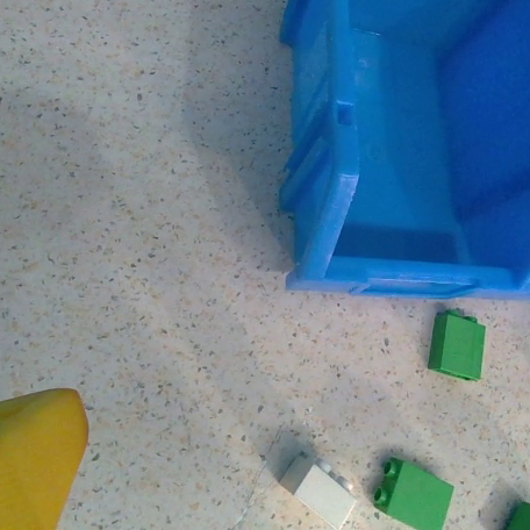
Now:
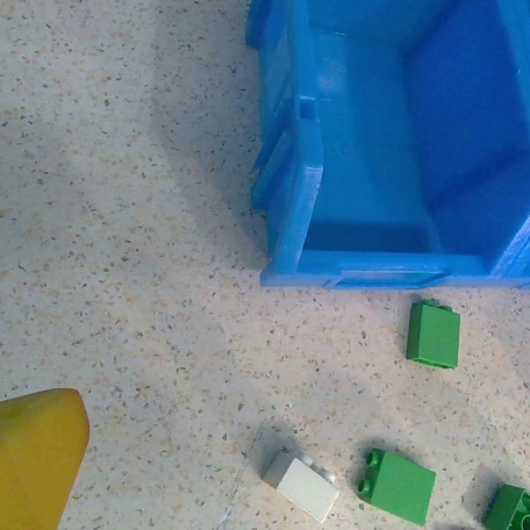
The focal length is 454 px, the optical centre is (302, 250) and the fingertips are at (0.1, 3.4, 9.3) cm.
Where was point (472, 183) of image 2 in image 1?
[506, 193]
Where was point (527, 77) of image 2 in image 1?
out of view
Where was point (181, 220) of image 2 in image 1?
[209, 218]
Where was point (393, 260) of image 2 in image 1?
[421, 270]
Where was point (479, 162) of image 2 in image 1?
[514, 172]
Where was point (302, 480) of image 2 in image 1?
[320, 487]
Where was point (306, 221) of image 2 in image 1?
[338, 228]
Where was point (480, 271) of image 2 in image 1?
[509, 284]
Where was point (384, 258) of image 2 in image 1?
[412, 267]
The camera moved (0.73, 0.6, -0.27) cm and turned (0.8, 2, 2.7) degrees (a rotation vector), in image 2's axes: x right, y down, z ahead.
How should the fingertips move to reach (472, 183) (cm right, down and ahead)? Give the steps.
In image 1: (506, 193)
Lens distortion: small, but the shift is too small to rely on once the turn is undone
Estimated depth ≈ 30.4 cm
Right of the camera = (x - centre x) · depth / focal length = (472 - 302) · 30.4 / 454 = 11.4 cm
Down from the camera = (y - centre y) · depth / focal length = (183 - 250) · 30.4 / 454 = -4.5 cm
From the fingertips = (right, down, depth) - fingertips = (11.4, -4.5, 30.4) - (0.1, 3.4, 9.3) = (11.3, -7.9, 21.1) cm
Between the fingers? no
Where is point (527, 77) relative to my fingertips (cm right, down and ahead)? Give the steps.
In image 1: out of view, so can't triangulate
Estimated depth ≈ 27.0 cm
Right of the camera ≈ 13.5 cm
Down from the camera ≈ -10.4 cm
From the fingertips = (right, down, depth) - fingertips = (13.5, -10.4, 27.0) - (0.1, 3.4, 9.3) = (13.4, -13.8, 17.7) cm
Between the fingers? no
